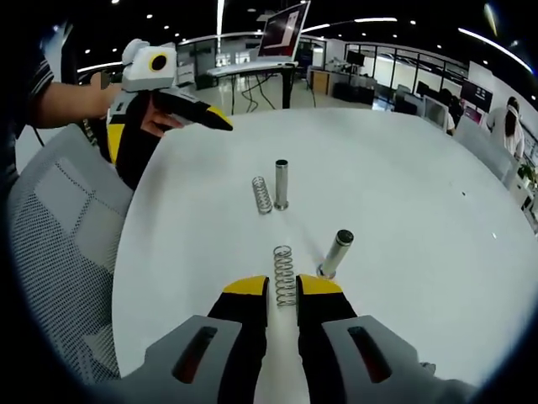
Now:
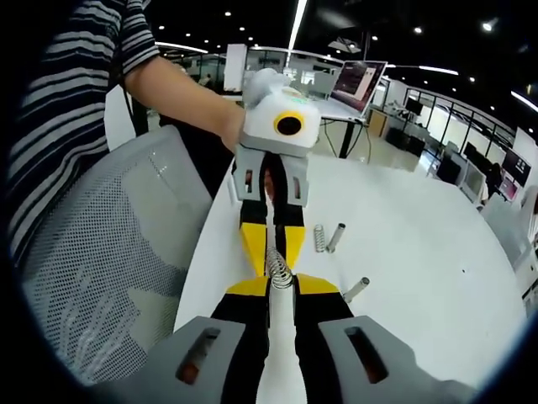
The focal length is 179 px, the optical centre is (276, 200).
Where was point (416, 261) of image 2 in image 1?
[406, 192]
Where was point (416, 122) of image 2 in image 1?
[361, 73]
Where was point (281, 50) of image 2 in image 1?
[209, 37]
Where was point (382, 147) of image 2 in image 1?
[331, 104]
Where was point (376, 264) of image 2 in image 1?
[354, 208]
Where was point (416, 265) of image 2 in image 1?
[408, 197]
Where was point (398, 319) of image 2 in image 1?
[413, 275]
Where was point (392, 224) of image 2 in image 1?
[360, 157]
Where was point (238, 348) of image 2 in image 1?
on the gripper
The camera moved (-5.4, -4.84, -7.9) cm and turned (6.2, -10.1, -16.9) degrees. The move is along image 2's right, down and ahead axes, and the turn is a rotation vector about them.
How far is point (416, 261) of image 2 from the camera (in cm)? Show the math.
Same point in image 1: (406, 192)
Lens distortion: too large to triangulate
Depth: about 26.1 cm
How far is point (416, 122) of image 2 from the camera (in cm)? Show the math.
Same point in image 1: (361, 73)
Lens distortion: too large to triangulate
Depth: about 352.7 cm
